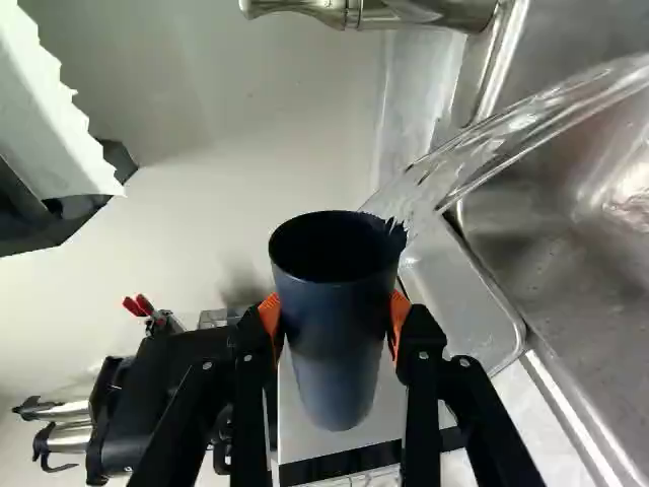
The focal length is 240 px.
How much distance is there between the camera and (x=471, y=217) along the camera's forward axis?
370 mm

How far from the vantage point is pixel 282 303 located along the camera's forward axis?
0.127 m

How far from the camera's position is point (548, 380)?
255 millimetres

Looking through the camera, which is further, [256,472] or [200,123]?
[200,123]

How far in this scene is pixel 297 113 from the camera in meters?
0.404

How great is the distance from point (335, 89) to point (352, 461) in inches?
22.58

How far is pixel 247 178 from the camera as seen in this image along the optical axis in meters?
0.467

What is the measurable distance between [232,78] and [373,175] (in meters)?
0.283

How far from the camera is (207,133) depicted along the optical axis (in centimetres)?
40.3

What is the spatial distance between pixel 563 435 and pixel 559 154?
0.348 m

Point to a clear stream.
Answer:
[507, 132]

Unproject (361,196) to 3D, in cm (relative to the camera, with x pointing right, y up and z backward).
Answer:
(6.3, 12.4, -53.7)

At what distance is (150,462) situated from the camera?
0.263 feet

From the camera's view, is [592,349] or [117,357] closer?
[592,349]

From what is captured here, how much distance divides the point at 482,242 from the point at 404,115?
0.245m

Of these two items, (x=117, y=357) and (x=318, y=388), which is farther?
(x=117, y=357)

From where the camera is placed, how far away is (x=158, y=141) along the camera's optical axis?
0.401 meters

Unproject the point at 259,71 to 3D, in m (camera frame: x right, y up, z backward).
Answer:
(-0.110, 0.269, -0.356)
